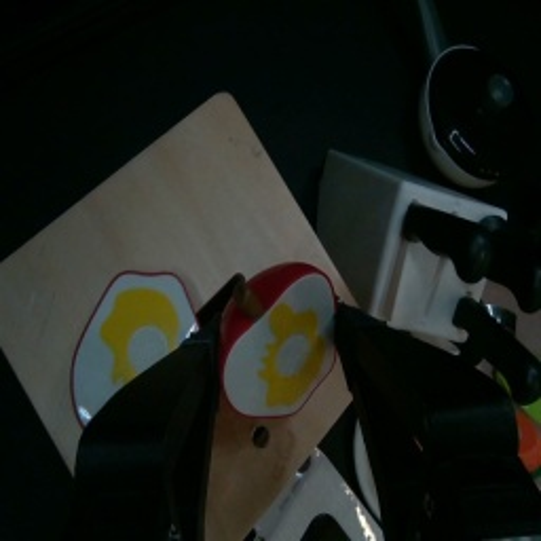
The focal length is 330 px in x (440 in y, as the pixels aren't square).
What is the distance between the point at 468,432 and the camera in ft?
0.236

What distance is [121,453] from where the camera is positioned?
0.070 metres

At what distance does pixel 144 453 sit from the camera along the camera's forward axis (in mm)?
70

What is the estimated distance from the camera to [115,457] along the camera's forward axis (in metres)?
0.070

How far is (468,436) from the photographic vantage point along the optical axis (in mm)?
72

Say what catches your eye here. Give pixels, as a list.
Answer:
- wooden board [127,233]
